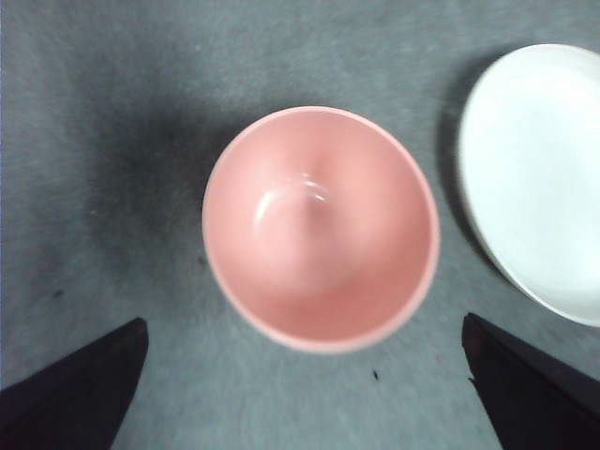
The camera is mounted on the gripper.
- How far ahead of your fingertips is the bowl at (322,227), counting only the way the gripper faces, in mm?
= 142
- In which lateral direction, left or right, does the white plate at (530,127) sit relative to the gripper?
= right
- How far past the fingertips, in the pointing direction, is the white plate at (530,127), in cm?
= 21.8
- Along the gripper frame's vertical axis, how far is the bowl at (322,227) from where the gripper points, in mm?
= 23 down
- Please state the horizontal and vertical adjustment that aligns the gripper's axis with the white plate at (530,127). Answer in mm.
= 165 to the right and 28 up
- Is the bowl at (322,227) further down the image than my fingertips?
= no
